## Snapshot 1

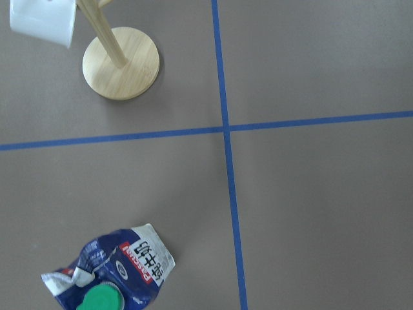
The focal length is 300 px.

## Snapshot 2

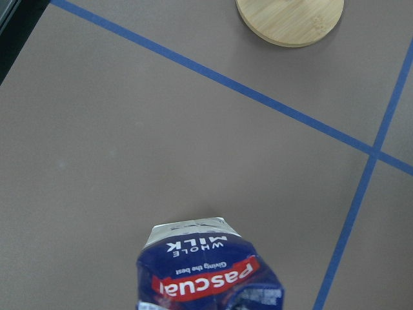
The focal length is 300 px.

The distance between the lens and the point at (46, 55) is 31.8cm.
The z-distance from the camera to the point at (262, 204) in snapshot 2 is 32.2cm.
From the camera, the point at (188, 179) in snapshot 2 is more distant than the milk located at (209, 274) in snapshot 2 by 16.6cm.
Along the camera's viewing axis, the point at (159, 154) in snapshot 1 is 47.8cm out.
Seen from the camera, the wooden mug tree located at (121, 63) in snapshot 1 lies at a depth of 48.5cm.
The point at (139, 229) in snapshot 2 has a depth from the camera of 30.8cm.
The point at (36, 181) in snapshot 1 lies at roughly 47.3cm from the camera.
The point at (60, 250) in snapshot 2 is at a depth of 29.9cm.
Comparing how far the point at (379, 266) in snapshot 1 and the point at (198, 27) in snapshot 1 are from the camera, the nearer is the point at (379, 266) in snapshot 1.
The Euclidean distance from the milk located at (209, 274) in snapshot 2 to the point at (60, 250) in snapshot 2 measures 21.1cm.
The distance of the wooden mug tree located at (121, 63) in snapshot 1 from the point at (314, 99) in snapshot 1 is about 31.9cm.
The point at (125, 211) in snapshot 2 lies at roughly 30.9cm from the camera.
